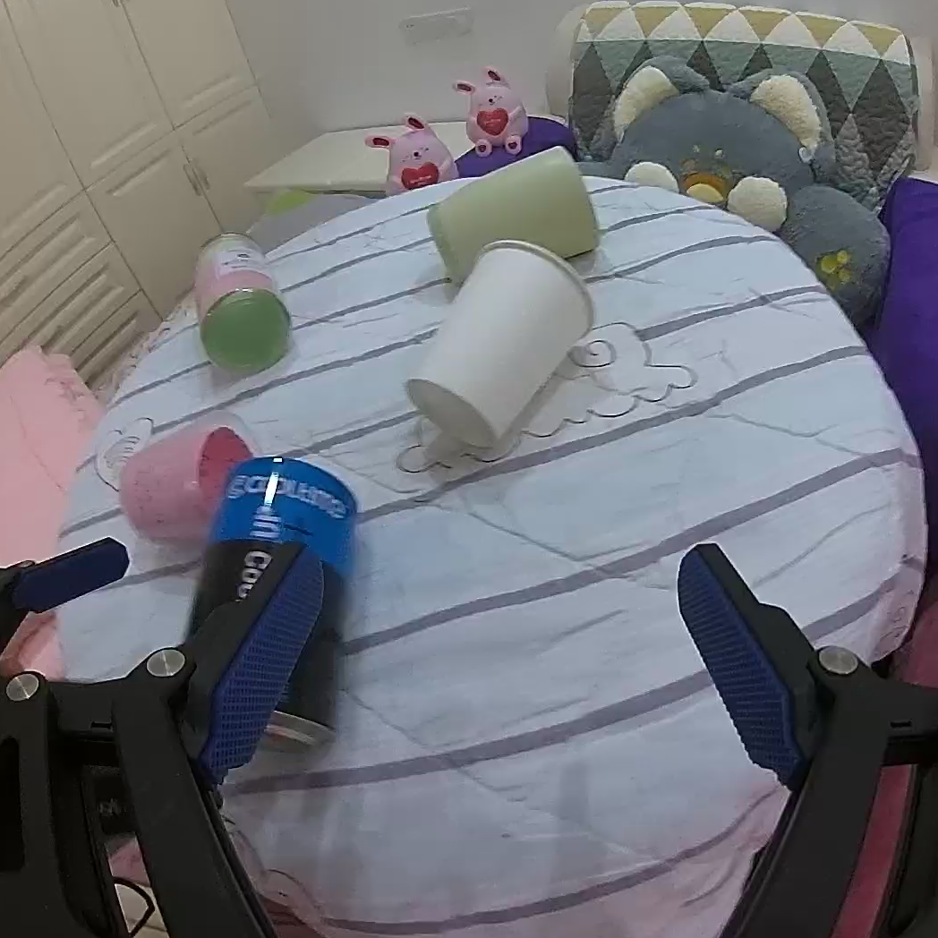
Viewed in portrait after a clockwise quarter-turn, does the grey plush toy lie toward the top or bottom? Bottom
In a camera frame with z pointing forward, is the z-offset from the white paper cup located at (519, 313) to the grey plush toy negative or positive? Positive
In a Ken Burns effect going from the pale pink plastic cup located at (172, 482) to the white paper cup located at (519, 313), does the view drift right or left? Right
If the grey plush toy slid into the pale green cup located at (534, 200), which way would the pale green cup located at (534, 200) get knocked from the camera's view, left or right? Left
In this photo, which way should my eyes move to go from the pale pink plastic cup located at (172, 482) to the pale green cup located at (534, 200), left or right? Right
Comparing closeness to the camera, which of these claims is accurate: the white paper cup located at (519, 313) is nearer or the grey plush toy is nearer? The white paper cup is nearer
